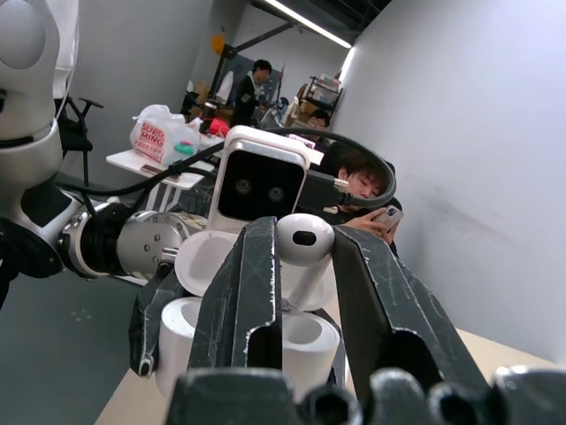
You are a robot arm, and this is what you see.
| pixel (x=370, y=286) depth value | 67 mm |
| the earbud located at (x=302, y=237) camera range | 99 mm |
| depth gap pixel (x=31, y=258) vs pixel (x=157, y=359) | 166 mm |
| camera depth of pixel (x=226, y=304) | 63 mm |
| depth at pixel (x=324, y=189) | 184 mm |
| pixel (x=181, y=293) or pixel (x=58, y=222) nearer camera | pixel (x=181, y=293) |
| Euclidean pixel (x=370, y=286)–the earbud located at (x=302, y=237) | 34 mm |
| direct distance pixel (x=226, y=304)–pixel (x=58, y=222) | 274 mm |
